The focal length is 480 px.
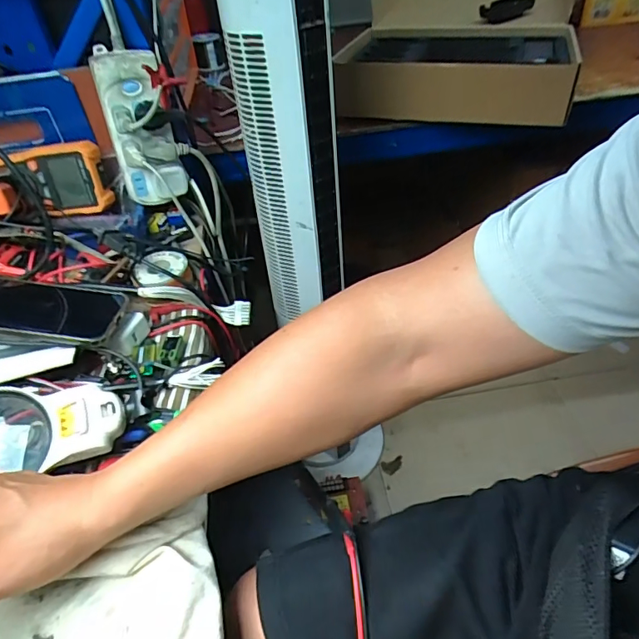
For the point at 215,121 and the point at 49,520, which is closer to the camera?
the point at 49,520

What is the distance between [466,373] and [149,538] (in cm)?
25.2

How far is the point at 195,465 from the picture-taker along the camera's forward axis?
1.020 feet

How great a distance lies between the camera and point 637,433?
2.966 ft

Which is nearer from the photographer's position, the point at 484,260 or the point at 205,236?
the point at 484,260

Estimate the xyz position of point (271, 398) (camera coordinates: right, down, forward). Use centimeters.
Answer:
(-3.0, 4.9, 30.3)

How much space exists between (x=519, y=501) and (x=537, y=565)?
5.8cm

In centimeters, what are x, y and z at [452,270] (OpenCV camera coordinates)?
(7.7, -2.8, 27.9)

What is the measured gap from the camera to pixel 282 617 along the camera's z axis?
0.365 m

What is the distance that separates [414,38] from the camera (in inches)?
30.56

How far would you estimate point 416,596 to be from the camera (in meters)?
0.368

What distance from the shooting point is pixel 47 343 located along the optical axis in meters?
0.454

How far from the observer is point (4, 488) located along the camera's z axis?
0.305 m

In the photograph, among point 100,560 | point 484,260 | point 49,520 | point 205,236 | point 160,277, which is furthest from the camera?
point 205,236

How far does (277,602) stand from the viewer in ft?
1.227

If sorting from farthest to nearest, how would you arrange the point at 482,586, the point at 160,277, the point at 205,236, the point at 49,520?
1. the point at 205,236
2. the point at 160,277
3. the point at 482,586
4. the point at 49,520

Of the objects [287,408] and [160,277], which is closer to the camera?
[287,408]

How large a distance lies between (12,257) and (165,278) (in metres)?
0.167

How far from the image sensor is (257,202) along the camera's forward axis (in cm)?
67.5

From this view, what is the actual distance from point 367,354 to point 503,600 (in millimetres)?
236

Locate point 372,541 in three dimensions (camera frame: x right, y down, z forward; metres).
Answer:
(0.045, 0.189, 0.413)

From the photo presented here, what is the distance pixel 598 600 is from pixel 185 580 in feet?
0.915

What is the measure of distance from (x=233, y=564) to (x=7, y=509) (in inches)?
19.86
